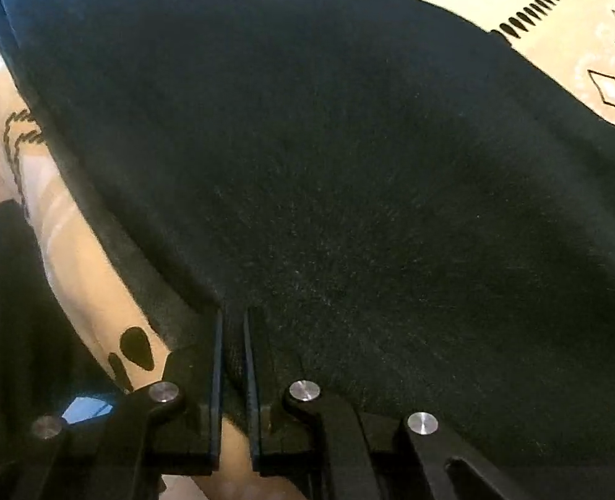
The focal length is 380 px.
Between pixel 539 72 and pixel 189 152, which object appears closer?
pixel 189 152

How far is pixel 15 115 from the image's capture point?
6.76 inches

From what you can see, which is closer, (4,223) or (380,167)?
(380,167)

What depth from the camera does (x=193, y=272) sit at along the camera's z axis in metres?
0.130

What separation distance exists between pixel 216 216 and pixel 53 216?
0.089m

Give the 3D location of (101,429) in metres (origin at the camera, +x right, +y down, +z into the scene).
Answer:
(-0.040, 0.038, 0.064)

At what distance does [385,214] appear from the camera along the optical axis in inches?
5.72

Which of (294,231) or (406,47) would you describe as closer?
(294,231)

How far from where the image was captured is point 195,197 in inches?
5.54

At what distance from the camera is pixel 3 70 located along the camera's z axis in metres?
0.187

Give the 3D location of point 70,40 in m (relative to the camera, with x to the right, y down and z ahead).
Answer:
(-0.145, -0.133, 0.179)

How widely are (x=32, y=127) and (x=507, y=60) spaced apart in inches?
11.43

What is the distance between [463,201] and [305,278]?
0.247 feet

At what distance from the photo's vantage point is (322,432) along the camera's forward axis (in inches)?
2.82

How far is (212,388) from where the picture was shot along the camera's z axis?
81mm

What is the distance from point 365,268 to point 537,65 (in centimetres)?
21.9

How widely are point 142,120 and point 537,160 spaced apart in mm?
194

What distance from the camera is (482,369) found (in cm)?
13.0

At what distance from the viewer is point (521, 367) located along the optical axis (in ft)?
0.431

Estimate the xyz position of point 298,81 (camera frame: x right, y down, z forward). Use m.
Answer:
(-0.002, -0.077, 0.165)
